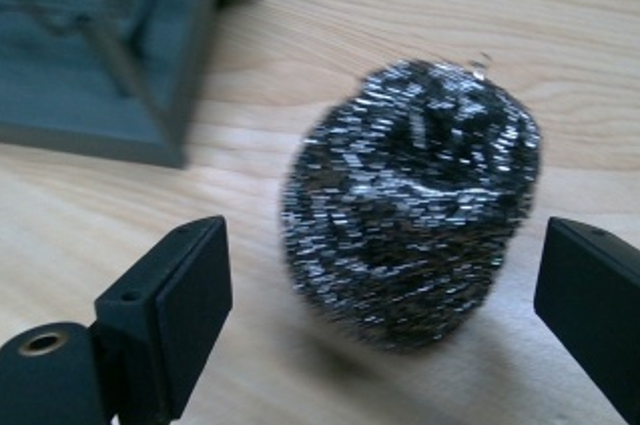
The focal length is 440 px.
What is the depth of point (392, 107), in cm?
9.0
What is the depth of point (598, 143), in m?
0.145
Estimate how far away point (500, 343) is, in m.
0.118
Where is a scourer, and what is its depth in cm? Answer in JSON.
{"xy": [412, 203], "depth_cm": 7.8}
